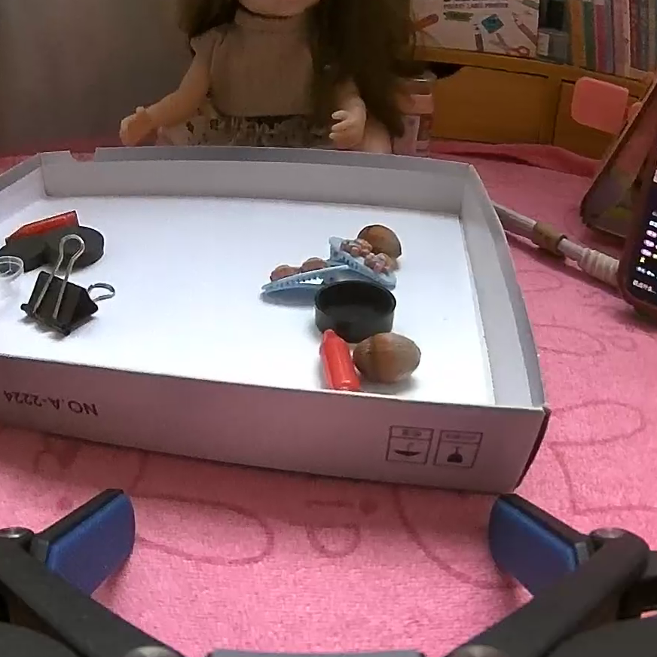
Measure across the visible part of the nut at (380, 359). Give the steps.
Physical size: about 2.4 cm
Edge pixels: (352, 359), (420, 359)
Size in the image = 420 - 352 = 68 px
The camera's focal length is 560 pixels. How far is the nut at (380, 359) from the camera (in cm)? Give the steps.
Depth = focal length * physical size / size in the image = 560 * 2.4 / 68 = 19.8 cm
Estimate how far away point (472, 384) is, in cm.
20.8
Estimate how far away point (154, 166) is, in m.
0.349
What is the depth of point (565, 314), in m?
0.252
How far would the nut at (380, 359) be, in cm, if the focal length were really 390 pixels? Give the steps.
Depth = focal length * physical size / size in the image = 390 * 2.4 / 68 = 13.8 cm
